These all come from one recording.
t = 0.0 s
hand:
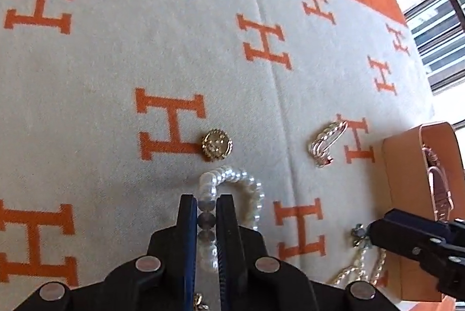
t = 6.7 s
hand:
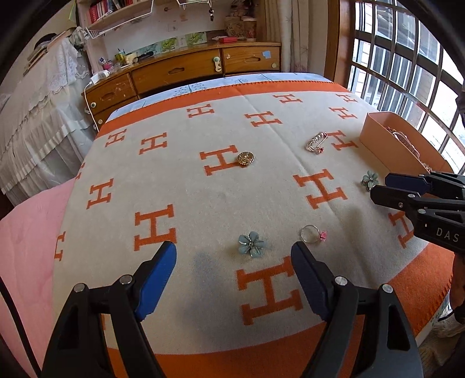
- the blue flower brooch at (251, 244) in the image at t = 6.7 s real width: 2.0 centimeters
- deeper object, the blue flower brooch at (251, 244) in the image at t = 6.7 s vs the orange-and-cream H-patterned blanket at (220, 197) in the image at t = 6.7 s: The orange-and-cream H-patterned blanket
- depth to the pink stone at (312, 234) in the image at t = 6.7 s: 14.2 centimeters
